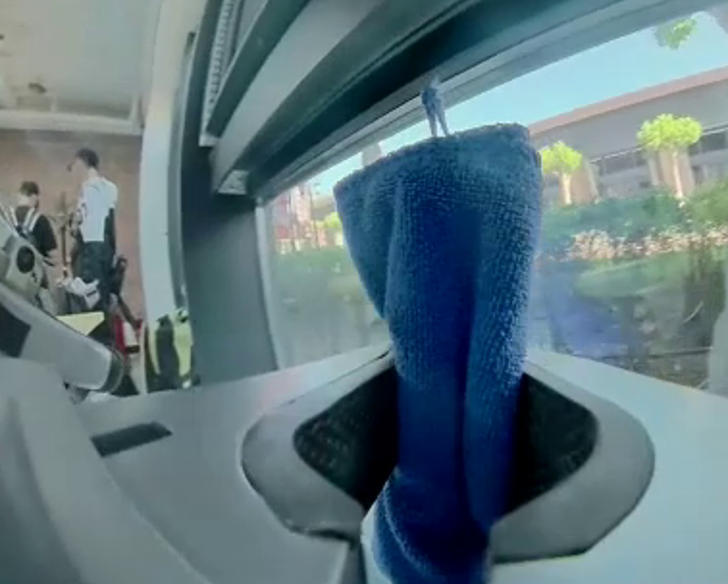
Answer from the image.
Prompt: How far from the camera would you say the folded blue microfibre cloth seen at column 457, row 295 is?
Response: around 7.7 centimeters

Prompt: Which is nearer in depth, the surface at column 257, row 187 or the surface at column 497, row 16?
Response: the surface at column 497, row 16

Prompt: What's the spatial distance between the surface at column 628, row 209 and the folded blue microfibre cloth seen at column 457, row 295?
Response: around 14.1 centimeters

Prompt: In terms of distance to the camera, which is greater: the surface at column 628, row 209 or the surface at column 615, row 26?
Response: the surface at column 628, row 209

